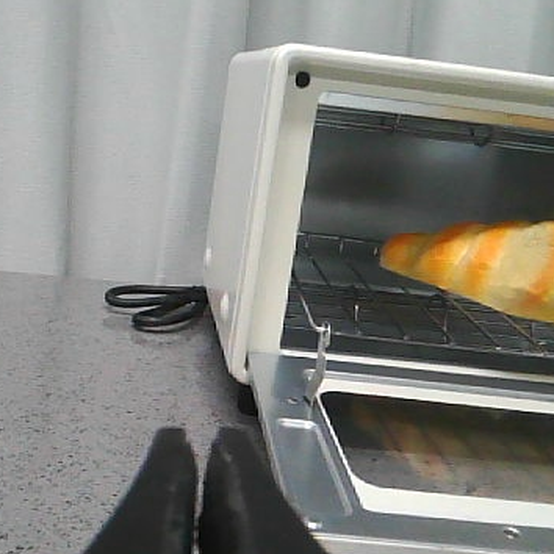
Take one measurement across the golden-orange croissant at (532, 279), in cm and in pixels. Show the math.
Actual size ≈ 5.5 cm
Edge pixels: (525, 317), (543, 222)
Apparent size = √((543 − 525)² + (317 − 222)²) = 97 px
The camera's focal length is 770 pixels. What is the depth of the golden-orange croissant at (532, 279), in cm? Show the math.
Depth = focal length × actual size ÷ apparent size = 770 × 5.5 ÷ 97 = 43.7 cm
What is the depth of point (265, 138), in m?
0.386
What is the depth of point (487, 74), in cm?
37.8
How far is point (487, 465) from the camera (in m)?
0.413
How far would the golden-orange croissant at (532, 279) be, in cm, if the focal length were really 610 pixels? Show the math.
Depth = focal length × actual size ÷ apparent size = 610 × 5.5 ÷ 97 = 34.6 cm
